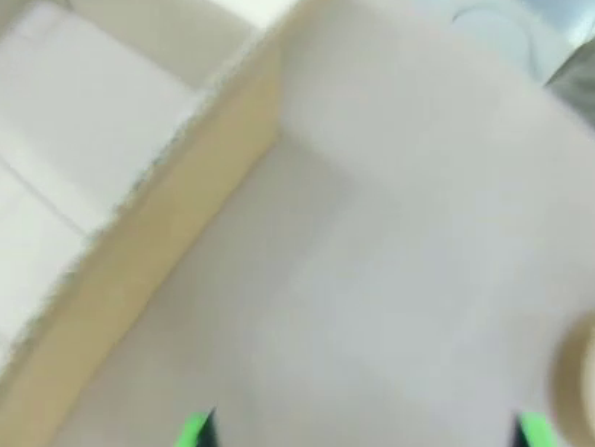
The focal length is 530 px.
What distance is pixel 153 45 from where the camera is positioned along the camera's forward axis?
0.350 m

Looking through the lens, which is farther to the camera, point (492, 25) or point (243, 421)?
point (492, 25)

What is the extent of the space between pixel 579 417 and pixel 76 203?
1.187 ft

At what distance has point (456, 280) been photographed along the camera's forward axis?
0.341 m

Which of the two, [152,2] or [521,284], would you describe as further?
[521,284]

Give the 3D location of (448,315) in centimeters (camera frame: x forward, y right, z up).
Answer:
(33.4, 10.0, -6.0)

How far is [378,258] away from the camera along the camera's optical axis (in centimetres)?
34.2

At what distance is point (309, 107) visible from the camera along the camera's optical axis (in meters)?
0.369

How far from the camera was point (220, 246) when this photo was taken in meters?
0.338

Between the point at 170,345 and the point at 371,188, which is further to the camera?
the point at 371,188

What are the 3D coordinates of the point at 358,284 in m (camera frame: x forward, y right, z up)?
(0.337, 0.039, -0.039)

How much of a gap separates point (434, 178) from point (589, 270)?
5.40 inches

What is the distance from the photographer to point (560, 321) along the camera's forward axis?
0.337 meters

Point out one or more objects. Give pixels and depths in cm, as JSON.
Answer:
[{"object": "box", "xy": [88, 203], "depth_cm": 34.1}]

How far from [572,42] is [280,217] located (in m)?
1.623

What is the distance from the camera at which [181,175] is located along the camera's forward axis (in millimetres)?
238

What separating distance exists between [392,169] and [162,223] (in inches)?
6.79

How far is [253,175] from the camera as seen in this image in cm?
35.3
